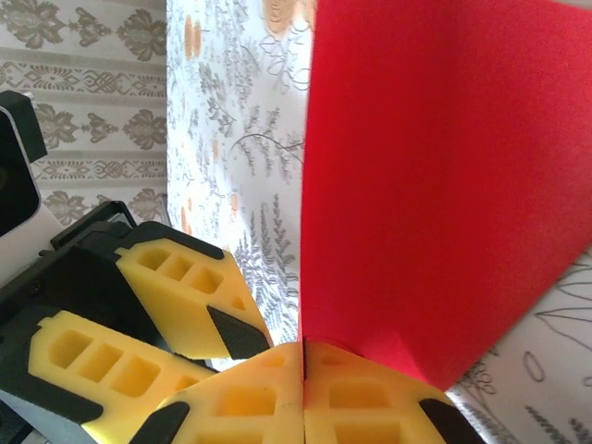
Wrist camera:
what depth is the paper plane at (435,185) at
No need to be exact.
8 cm
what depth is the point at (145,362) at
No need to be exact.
10 cm
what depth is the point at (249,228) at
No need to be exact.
22 cm
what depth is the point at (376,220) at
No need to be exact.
9 cm
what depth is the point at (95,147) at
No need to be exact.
58 cm
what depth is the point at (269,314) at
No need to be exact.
20 cm
